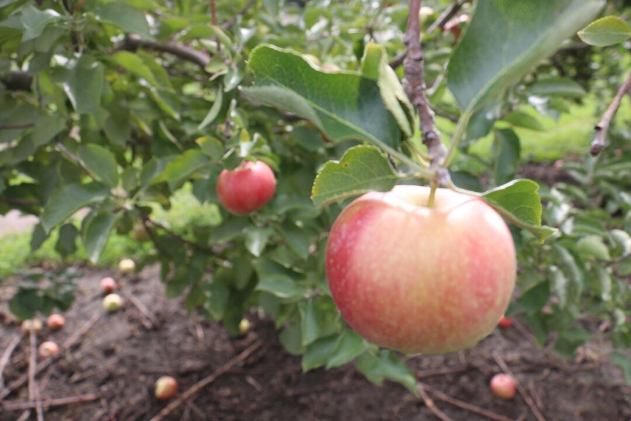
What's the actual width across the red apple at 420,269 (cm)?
7.5 cm
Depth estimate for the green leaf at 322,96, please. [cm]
26.4 cm
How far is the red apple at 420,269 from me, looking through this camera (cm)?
25.8 cm
